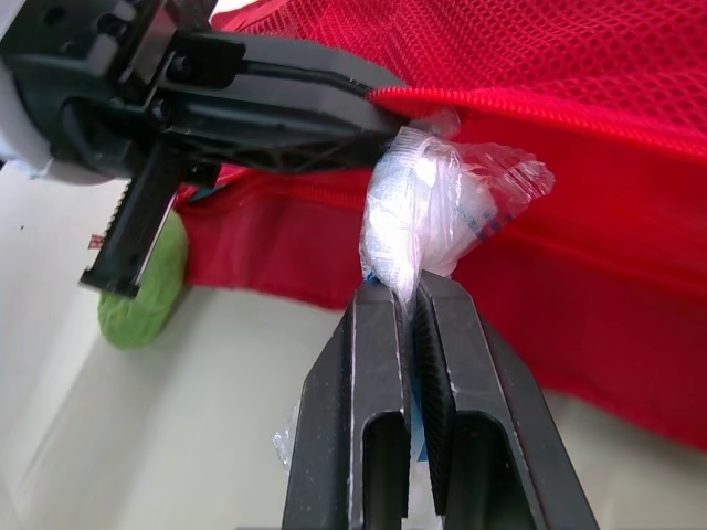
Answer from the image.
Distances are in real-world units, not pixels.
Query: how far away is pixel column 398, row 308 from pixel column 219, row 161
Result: around 8.5 centimeters
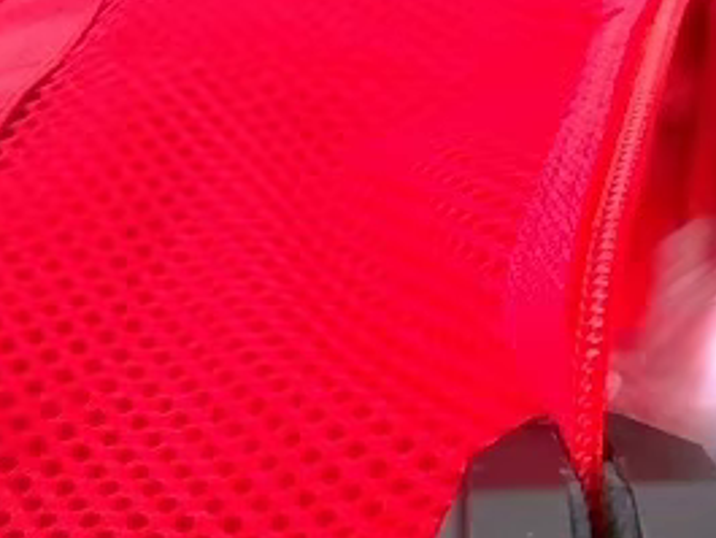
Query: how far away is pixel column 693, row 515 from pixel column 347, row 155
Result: around 9.1 centimeters
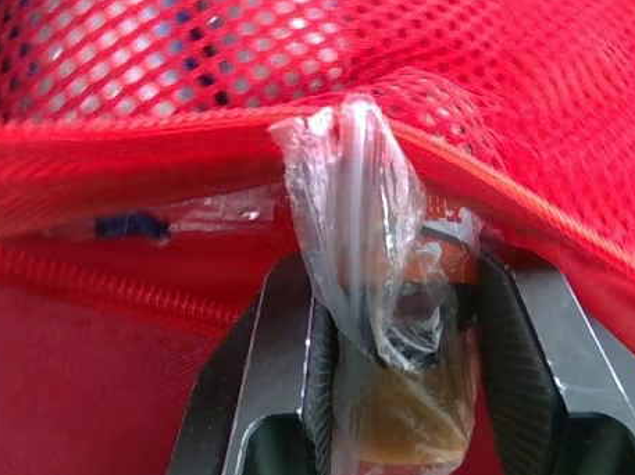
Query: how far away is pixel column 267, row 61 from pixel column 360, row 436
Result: around 6.9 centimeters
